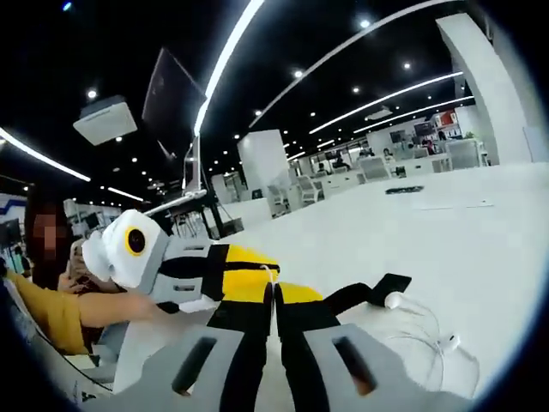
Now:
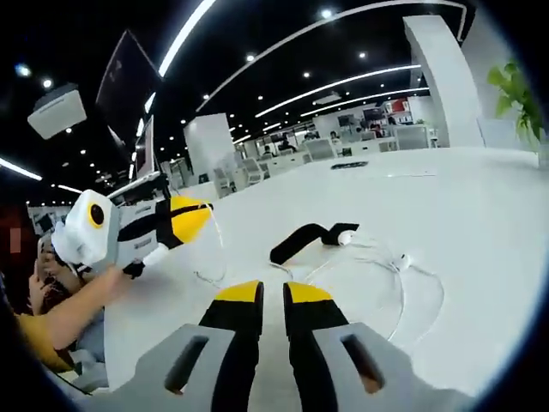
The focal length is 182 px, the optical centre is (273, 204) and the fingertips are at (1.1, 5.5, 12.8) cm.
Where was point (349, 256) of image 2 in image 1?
[394, 327]
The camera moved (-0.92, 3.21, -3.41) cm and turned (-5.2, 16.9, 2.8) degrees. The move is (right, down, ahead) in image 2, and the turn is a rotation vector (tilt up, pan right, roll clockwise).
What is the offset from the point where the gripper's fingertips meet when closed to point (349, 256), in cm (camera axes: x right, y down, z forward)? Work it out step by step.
Same point in image 1: (394, 327)
Lens distortion: too large to triangulate
Estimated depth ≈ 16.7 cm
Right of the camera ≈ 7.7 cm
Down from the camera ≈ 5.2 cm
Offset = (right, down, depth) - fingertips = (7.7, 5.2, 16.7) - (1.1, 5.5, 12.8) = (6.6, -0.3, 3.9) cm
Between the fingers? no
